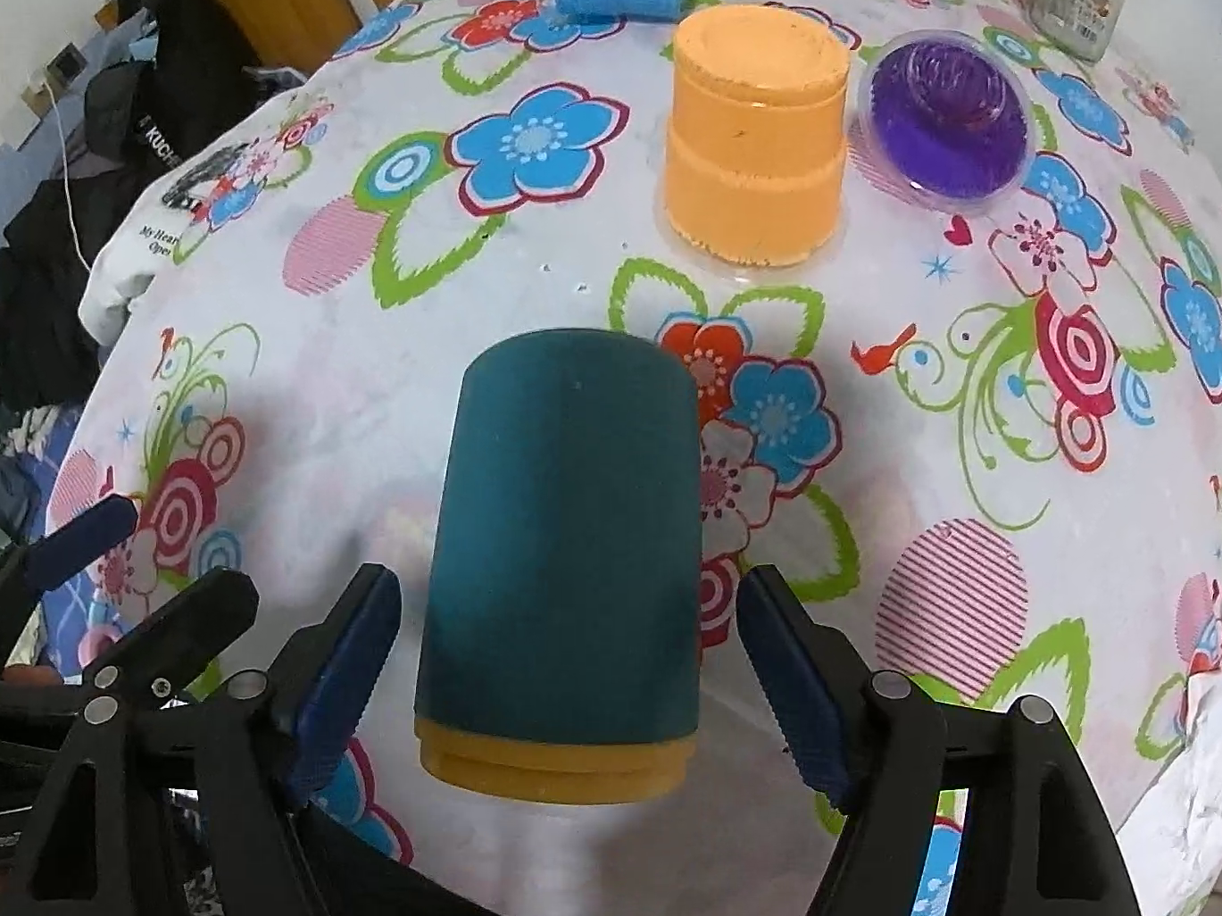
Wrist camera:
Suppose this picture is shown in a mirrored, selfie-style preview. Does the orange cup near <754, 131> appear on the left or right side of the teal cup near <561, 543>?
Left.
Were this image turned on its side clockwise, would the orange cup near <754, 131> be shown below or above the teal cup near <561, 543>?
Below.
